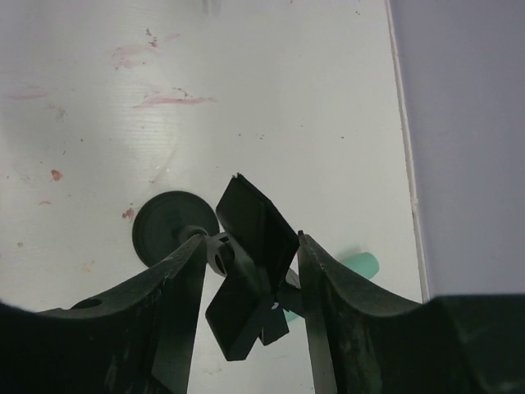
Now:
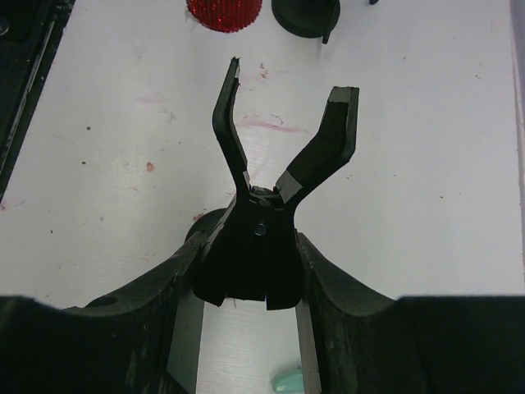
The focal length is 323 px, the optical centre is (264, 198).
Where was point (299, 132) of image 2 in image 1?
[205, 102]
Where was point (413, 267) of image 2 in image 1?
[328, 204]
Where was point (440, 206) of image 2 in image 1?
[342, 145]
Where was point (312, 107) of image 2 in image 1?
[213, 72]
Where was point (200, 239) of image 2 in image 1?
on the gripper
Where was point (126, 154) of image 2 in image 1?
[22, 167]
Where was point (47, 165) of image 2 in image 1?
out of view
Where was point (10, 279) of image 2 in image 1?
out of view
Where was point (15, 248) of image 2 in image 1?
out of view
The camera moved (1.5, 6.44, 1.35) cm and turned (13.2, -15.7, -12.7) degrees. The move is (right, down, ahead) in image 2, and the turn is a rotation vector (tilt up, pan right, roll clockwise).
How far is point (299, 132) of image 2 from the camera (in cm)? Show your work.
Match in image 1: (205, 102)
Lens distortion: small
With the camera's turn undone = (205, 102) rotated by (-13.2, 15.7, 12.7) degrees = (308, 179)
Disparity in y = 179 - 132 = 47 px
Pixels from centre = 179 - 198 = -19 px
Depth = (focal length * move down - pixels from centre * move ahead) / disparity = (323 * 6.44 - (-19) * 1.35) / 47 = (2080.12 - (-25.65)) / 47 = 2105.77 / 47 = 44.8 cm
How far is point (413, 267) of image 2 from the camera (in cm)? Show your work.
Match in image 1: (328, 204)
Lens distortion: small
With the camera's turn undone = (328, 204) rotated by (-13.2, 15.7, 12.7) degrees = (420, 311)
Disparity in y = 311 - 267 = 44 px
Pixels from centre = 311 - 198 = 113 px
Depth = (focal length * move down - pixels from centre * move ahead) / disparity = (323 * 6.44 - 113 * 1.35) / 44 = (2080.12 - 152.55) / 44 = 1927.57 / 44 = 43.8 cm
